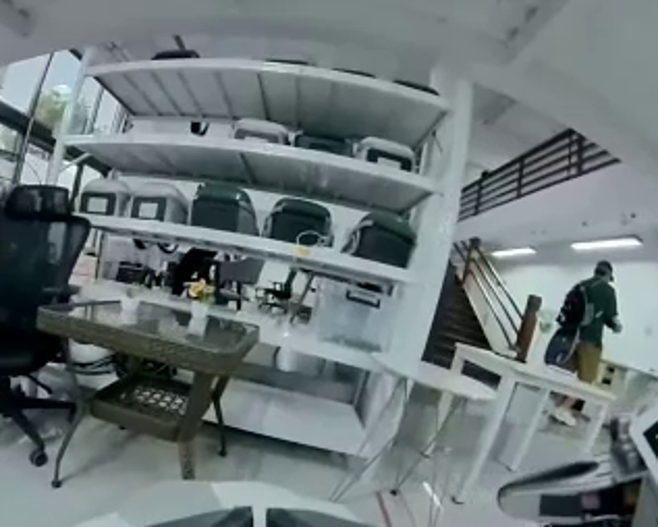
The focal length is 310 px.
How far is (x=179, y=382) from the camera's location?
115.3 centimetres

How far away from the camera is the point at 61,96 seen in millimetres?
4574

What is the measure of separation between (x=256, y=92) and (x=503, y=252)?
6178 millimetres

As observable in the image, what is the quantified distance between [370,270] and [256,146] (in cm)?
75.5

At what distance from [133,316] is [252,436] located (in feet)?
3.36

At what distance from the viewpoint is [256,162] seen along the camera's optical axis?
1.58 m

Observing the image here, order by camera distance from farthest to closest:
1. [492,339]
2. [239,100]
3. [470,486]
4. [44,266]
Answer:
[492,339] → [239,100] → [470,486] → [44,266]

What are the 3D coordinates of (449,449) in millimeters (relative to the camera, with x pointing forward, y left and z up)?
(2008, -938, -1280)

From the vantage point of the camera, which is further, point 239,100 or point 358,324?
point 239,100

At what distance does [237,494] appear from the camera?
0.72 meters

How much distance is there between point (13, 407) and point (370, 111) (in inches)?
88.91

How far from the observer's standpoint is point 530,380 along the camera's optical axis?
1393 millimetres

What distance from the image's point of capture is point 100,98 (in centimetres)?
569.0

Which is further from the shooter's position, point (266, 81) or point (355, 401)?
point (355, 401)

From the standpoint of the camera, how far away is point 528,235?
5.87m

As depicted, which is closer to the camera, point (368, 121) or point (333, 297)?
point (333, 297)

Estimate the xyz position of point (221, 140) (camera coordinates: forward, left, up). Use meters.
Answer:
(1.416, 0.472, 0.591)

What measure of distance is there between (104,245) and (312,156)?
1.56m

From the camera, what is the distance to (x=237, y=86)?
5.402 ft

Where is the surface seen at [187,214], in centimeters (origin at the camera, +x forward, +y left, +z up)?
(166.3, 76.4, 30.0)

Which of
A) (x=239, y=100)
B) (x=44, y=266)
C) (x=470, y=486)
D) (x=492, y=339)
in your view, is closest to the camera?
(x=44, y=266)

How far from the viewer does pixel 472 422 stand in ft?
6.88

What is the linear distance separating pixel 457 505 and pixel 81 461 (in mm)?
1828
